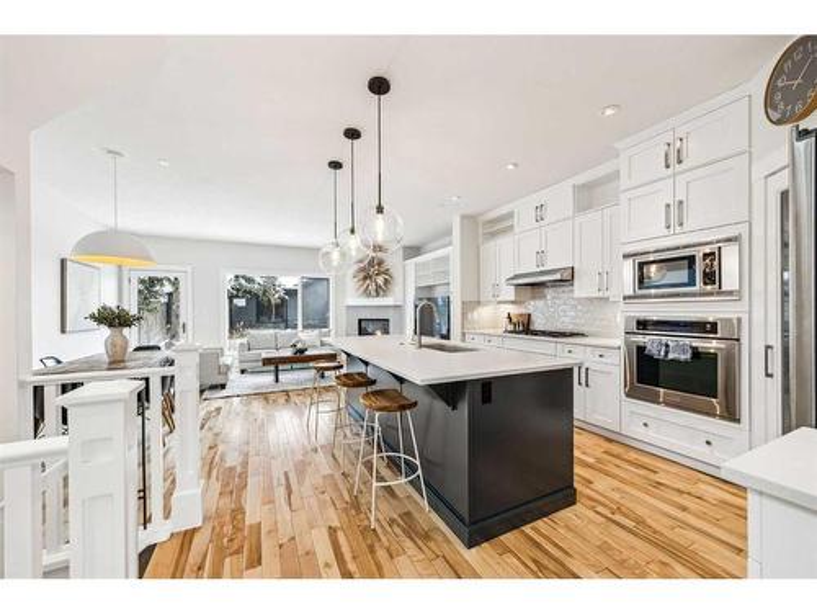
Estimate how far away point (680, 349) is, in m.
2.492
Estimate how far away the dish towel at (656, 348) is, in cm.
261.1
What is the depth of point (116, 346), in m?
2.674
